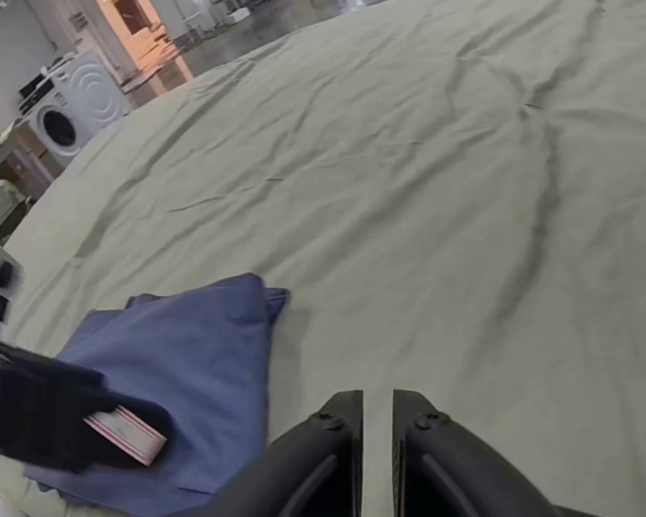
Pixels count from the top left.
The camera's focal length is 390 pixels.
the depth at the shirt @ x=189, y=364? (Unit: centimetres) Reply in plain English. Roughly 25.0 cm from the viewpoint.
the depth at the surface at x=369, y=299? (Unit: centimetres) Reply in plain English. Roughly 25.7 cm from the viewpoint.
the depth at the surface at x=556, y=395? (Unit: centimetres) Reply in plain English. Roughly 16.4 cm from the viewpoint.
